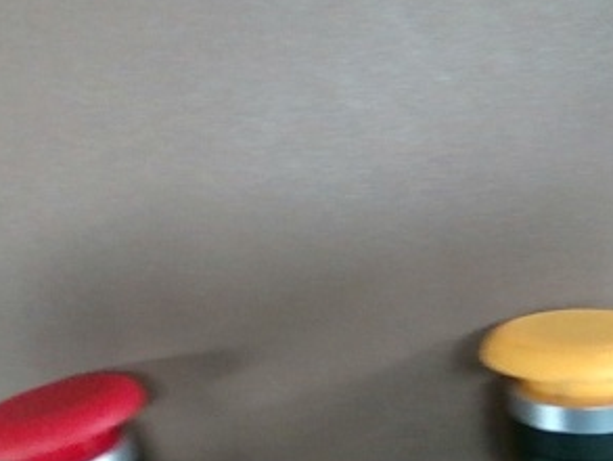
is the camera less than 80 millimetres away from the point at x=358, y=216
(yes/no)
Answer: no
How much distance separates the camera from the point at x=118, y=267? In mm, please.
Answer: 189 millimetres or so.
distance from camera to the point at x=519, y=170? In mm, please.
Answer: Somewhere near 185 millimetres.
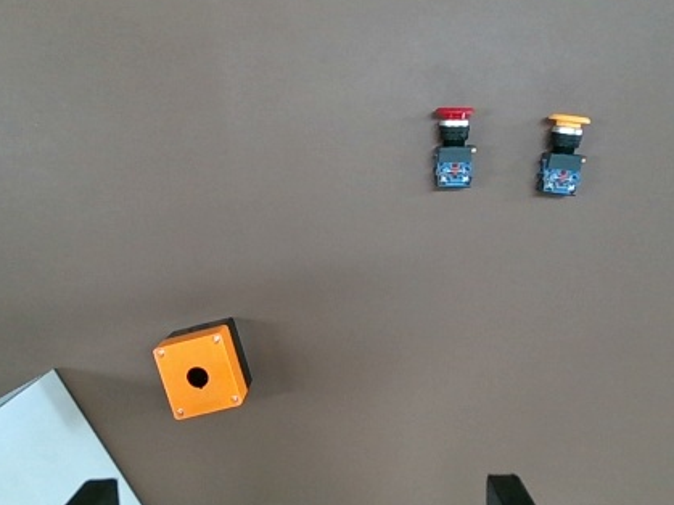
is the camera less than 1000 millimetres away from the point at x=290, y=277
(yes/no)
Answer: yes
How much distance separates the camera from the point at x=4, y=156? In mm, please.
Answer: 661 millimetres or so.
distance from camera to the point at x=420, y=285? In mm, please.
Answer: Somewhere near 662 millimetres.
